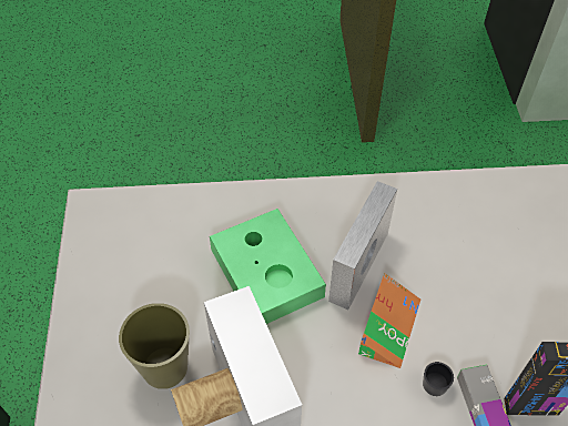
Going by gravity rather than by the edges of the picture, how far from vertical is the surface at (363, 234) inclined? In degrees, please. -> ~90 degrees
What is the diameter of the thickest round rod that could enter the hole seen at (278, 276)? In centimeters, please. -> ~3.1 centimetres
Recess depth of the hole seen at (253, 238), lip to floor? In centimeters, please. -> ~2.2 centimetres
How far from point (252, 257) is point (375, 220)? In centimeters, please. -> ~14.6 centimetres
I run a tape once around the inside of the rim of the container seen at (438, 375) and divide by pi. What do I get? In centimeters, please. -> ~2.6 centimetres
